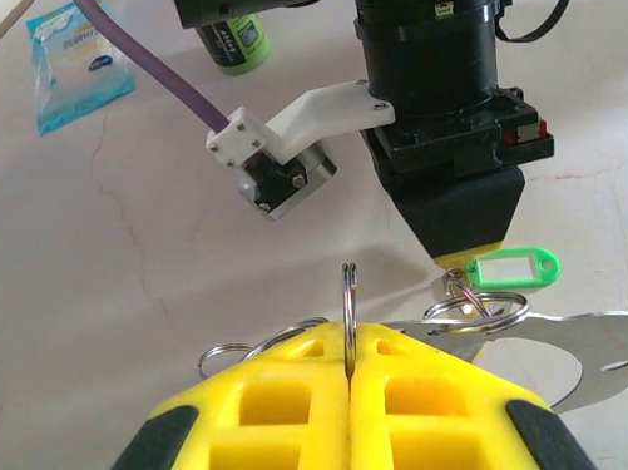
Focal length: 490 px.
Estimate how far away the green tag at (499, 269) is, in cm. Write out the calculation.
Real size: about 4.9 cm
Edge pixels: (467, 272), (559, 266)
Size in the image = sqrt((559 - 467)^2 + (272 - 266)^2) = 92 px
Depth = focal length * real size / size in the image = 490 * 4.9 / 92 = 26.1 cm
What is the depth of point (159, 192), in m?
0.360
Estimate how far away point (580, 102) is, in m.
0.322
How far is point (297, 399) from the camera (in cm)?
7.2
